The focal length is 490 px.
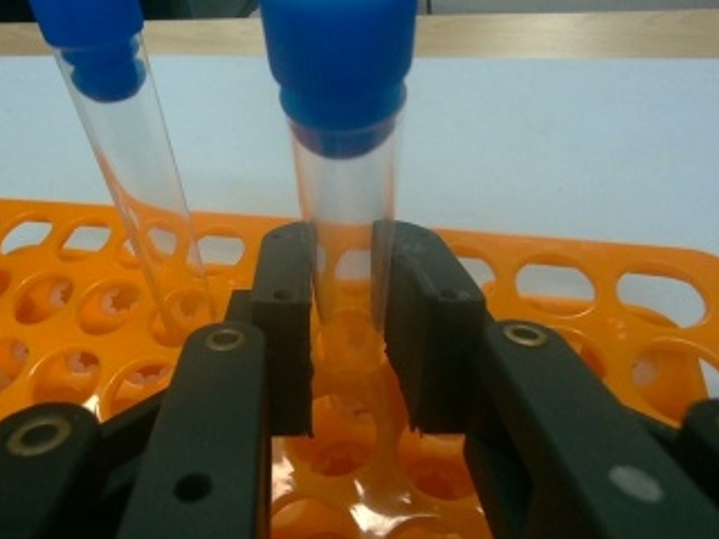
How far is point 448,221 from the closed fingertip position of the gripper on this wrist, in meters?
0.102

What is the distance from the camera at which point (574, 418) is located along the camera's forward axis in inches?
2.23

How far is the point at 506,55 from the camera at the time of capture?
32.3 cm

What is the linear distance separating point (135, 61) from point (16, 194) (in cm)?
21.7

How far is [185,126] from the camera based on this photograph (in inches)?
10.47

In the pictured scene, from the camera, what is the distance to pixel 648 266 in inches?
4.93

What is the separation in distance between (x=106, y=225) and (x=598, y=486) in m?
0.148

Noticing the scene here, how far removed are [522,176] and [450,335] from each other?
160mm

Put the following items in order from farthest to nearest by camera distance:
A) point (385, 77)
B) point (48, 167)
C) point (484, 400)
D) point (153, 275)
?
point (48, 167) > point (153, 275) > point (484, 400) > point (385, 77)

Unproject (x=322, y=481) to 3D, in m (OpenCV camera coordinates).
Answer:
(-0.007, 0.041, 0.094)

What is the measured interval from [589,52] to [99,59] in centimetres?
31.9

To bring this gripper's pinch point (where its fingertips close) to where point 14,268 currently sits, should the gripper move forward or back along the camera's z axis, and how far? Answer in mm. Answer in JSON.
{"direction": "forward", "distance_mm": 25}

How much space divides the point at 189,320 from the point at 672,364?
110mm

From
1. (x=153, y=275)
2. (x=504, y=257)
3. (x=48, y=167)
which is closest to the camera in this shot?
(x=153, y=275)

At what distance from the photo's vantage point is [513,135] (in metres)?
0.236

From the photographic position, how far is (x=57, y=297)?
13.4cm

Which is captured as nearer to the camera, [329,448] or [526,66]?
[329,448]

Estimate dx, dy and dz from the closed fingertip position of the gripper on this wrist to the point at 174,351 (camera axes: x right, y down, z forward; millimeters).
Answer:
(-42, 13, 1)

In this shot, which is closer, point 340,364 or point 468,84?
point 340,364

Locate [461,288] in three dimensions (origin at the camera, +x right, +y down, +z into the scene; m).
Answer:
(0.015, 0.003, 0.075)

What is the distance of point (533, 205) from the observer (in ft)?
0.674

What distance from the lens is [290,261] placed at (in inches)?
3.25

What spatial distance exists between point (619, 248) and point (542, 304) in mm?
27

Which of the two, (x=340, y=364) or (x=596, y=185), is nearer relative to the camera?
(x=340, y=364)

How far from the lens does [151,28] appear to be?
1.337 feet

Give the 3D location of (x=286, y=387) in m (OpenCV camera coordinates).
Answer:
(-0.012, 0.018, 0.076)

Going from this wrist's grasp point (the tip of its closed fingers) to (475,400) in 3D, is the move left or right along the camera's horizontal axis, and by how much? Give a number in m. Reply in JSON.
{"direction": "right", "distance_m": 0.020}
